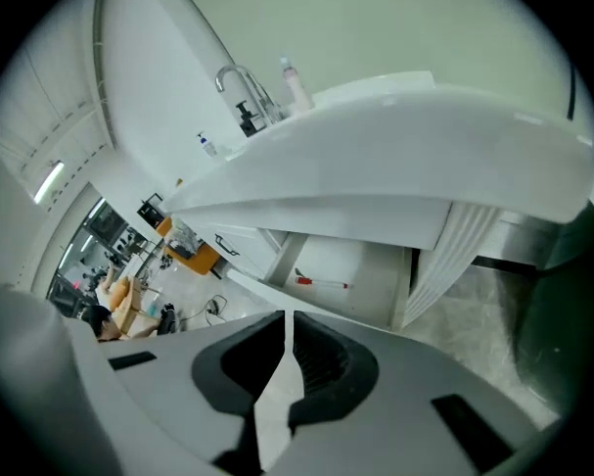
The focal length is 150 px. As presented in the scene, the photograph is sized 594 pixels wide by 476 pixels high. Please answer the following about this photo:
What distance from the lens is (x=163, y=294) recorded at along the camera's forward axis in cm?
156.9

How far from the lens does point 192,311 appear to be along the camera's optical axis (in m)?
1.144

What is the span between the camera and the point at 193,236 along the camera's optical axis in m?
0.976

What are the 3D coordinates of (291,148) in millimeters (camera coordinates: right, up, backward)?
(-3, 52, -78)

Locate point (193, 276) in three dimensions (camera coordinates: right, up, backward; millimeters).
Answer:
(-1235, -462, -1507)

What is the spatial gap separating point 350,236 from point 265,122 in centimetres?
61.2

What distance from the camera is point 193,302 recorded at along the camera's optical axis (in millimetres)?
1225

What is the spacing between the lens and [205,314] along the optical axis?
3.465ft

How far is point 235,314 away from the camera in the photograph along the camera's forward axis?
95.6 cm

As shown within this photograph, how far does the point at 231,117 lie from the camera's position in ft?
1.877

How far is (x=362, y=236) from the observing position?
165 millimetres

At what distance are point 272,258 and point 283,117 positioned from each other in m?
0.497

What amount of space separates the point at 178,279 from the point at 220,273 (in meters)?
0.938

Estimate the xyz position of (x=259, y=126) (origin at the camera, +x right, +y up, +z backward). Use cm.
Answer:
(-14.5, 44.5, -49.9)

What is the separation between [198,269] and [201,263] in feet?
0.204

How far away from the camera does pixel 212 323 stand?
971mm
